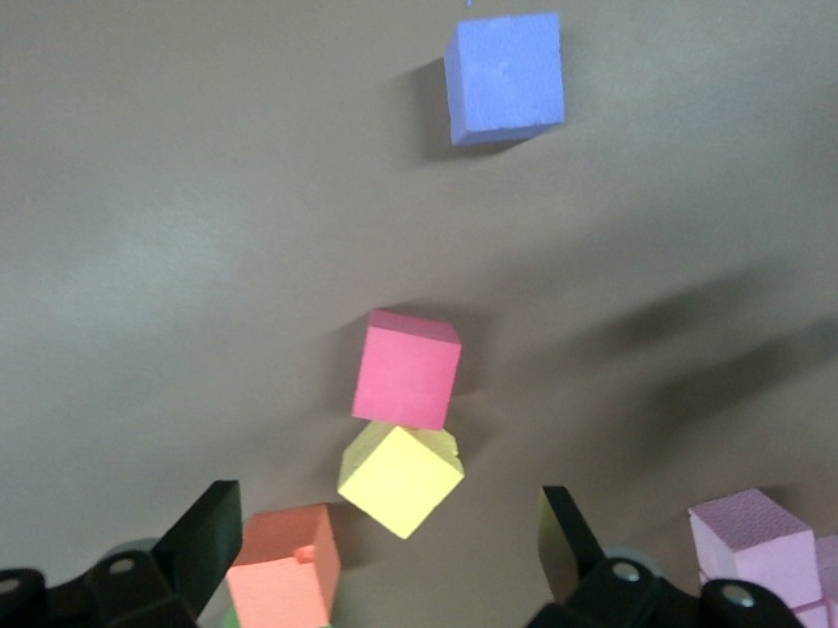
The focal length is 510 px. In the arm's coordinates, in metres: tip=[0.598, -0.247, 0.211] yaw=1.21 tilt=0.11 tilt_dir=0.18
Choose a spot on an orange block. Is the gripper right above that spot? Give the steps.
Orange block: pixel (283, 575)
Where the gripper would land: (392, 372)
Offset right in the image ~ -0.078 m
Offset up in the image ~ -0.142 m
Image right, in the arm's axes = (cos(yaw), sin(yaw)) = (cos(1.21), sin(1.21)) = (0.353, 0.936)
Image up, in the arm's axes = (-sin(yaw), cos(yaw)) = (-0.936, 0.353)
Move = offset right * image right + offset up * image up = -0.078 * (0.353, 0.936) + (-0.142) * (-0.936, 0.353) = (0.105, -0.123) m
Goal = tip + move = (0.598, -0.247) + (0.105, -0.123) = (0.703, -0.370) m
Length of the move = sqrt(0.105**2 + (-0.123)**2) = 0.162 m
Lined up (within 0.02 m)? 0.162 >= 0.02, so no
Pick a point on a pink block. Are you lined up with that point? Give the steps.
Pink block: pixel (411, 353)
Where the gripper would land: (392, 372)
Offset right in the image ~ 0.012 m
Offset up in the image ~ 0.011 m
Image right, in the arm's axes = (cos(yaw), sin(yaw)) = (cos(1.21), sin(1.21)) = (0.353, 0.936)
Image up, in the arm's axes = (-sin(yaw), cos(yaw)) = (-0.936, 0.353)
Move = offset right * image right + offset up * image up = 0.012 * (0.353, 0.936) + 0.011 * (-0.936, 0.353) = (-0.006, 0.015) m
Goal = tip + move = (0.598, -0.247) + (-0.006, 0.015) = (0.592, -0.232) m
Length of the move = sqrt((-0.006)**2 + 0.015**2) = 0.016 m
Lined up (within 0.02 m)? 0.016 < 0.02, so yes
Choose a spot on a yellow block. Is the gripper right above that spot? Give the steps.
Yellow block: pixel (400, 470)
Where the gripper would land: (392, 372)
Offset right in the image ~ 0.003 m
Offset up in the image ~ -0.068 m
Image right, in the arm's axes = (cos(yaw), sin(yaw)) = (cos(1.21), sin(1.21)) = (0.353, 0.936)
Image up, in the arm's axes = (-sin(yaw), cos(yaw)) = (-0.936, 0.353)
Move = offset right * image right + offset up * image up = 0.003 * (0.353, 0.936) + (-0.068) * (-0.936, 0.353) = (0.065, -0.021) m
Goal = tip + move = (0.598, -0.247) + (0.065, -0.021) = (0.663, -0.268) m
Length of the move = sqrt(0.065**2 + (-0.021)**2) = 0.068 m
Lined up (within 0.02 m)? 0.068 >= 0.02, so no
